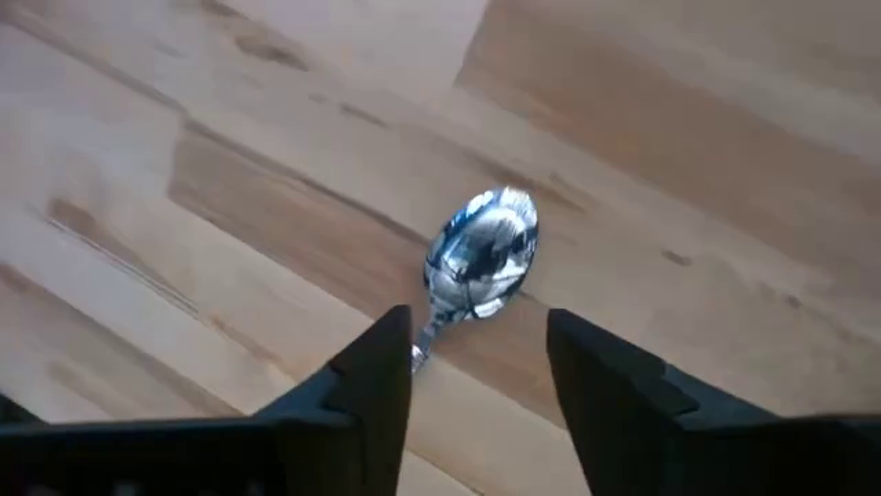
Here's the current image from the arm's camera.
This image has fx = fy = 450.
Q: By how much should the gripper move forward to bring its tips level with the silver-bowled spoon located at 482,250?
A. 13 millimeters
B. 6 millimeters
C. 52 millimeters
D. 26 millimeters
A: C. 52 millimeters
